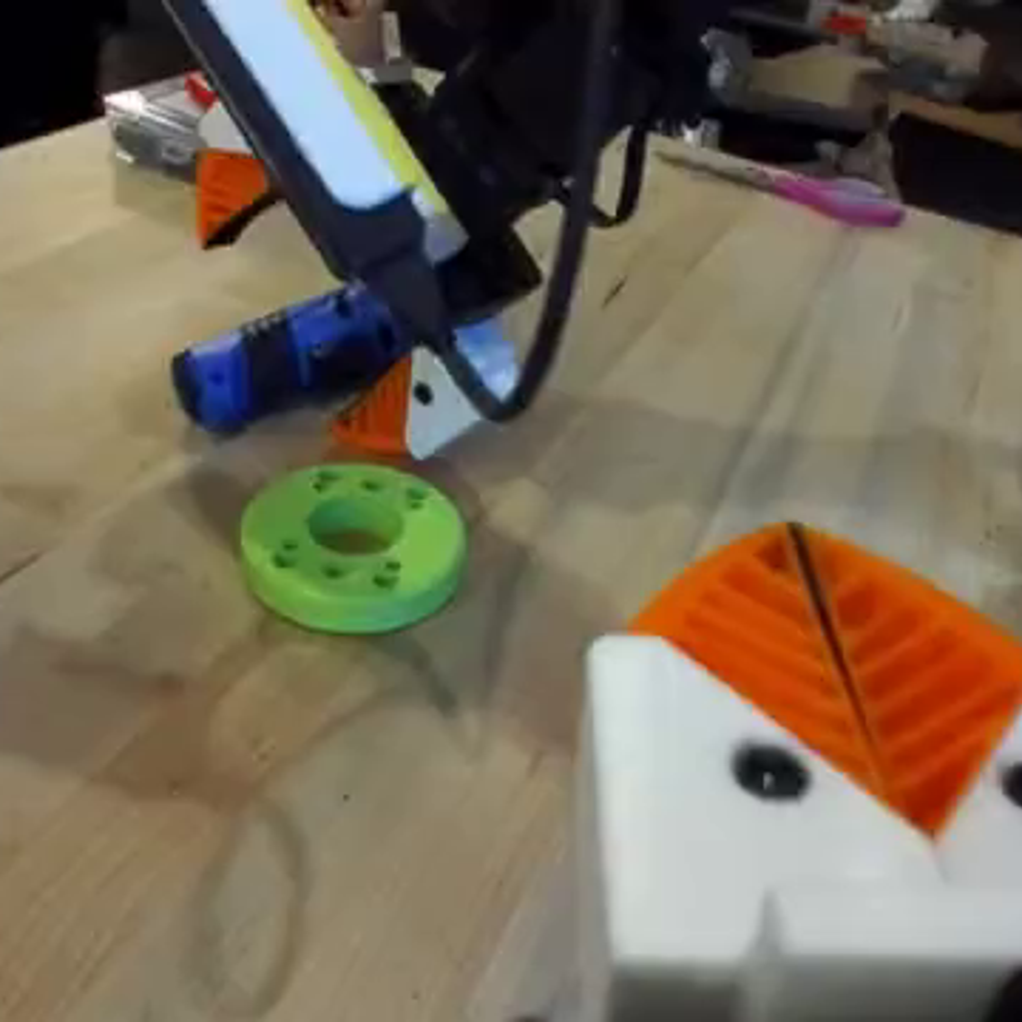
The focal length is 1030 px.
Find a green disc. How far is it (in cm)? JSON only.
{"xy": [350, 529], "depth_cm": 43.3}
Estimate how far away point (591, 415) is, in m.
0.543
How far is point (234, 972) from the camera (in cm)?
28.4
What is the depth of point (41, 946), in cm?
28.1
